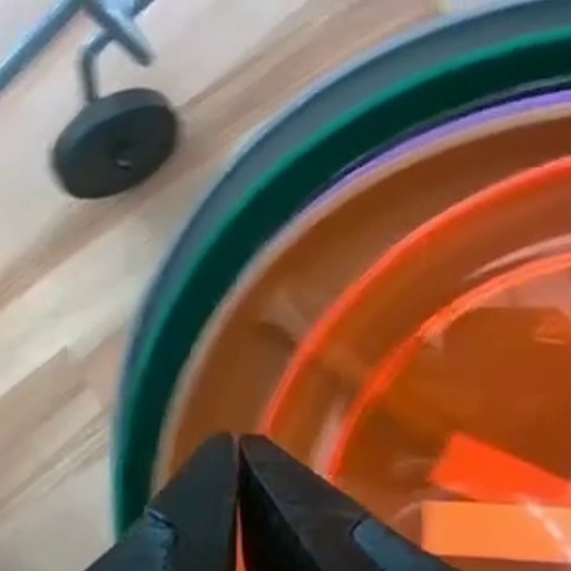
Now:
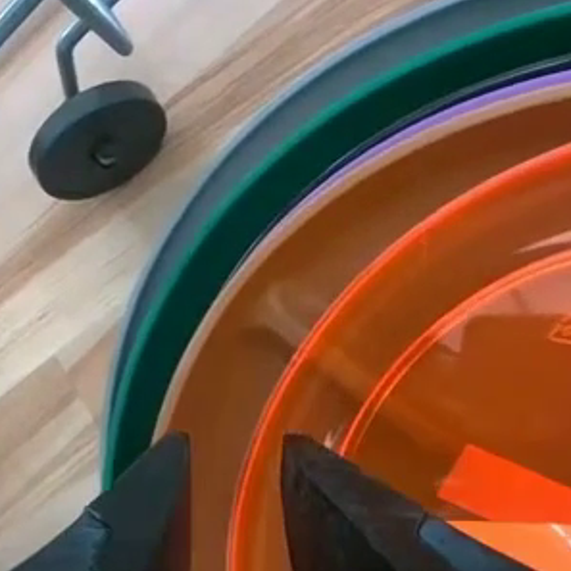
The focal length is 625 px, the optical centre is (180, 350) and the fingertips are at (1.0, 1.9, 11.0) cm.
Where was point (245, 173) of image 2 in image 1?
[256, 177]
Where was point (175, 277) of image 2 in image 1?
[187, 274]
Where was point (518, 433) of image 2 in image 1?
[503, 423]
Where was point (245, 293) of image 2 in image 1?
[256, 289]
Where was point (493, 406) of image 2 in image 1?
[478, 397]
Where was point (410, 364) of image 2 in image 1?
[404, 359]
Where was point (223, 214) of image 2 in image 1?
[234, 215]
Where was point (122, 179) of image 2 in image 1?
[138, 179]
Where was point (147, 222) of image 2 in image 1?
[158, 221]
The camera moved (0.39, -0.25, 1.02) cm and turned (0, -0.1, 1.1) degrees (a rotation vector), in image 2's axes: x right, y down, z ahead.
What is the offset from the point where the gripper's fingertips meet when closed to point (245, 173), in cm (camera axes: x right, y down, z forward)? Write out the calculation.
In image 1: (256, 177)
Lens distortion: small
Without the rotation = (256, 177) rotated by (0, 0.1, -1.1) degrees = (254, 176)
Shift in x = 254 − 245 = 9 px, too small to triangulate
Depth ≈ 15.8 cm
Right of the camera = (x − centre x) × depth ÷ focal length = (245 − 180) × 15.8 ÷ 625 = 1.6 cm
Down from the camera = (y − centre y) × depth ÷ focal length = (173 − 350) × 15.8 ÷ 625 = -4.5 cm
Offset = (right, down, depth) − fingertips = (1.6, -4.5, 15.8) − (1.0, 1.9, 11.0) = (0.6, -6.4, 4.8) cm
Between the fingers? no
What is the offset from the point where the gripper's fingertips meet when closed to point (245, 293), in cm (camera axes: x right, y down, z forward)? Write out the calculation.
In image 1: (256, 289)
Lens distortion: small, but the parallax is too slight for a reliable depth
Depth ≈ 12.3 cm
Right of the camera = (x − centre x) × depth ÷ focal length = (245 − 180) × 12.3 ÷ 625 = 1.3 cm
Down from the camera = (y − centre y) × depth ÷ focal length = (293 − 350) × 12.3 ÷ 625 = -1.1 cm
Offset = (right, down, depth) − fingertips = (1.3, -1.1, 12.3) − (1.0, 1.9, 11.0) = (0.3, -3.0, 1.3) cm
Between the fingers? no
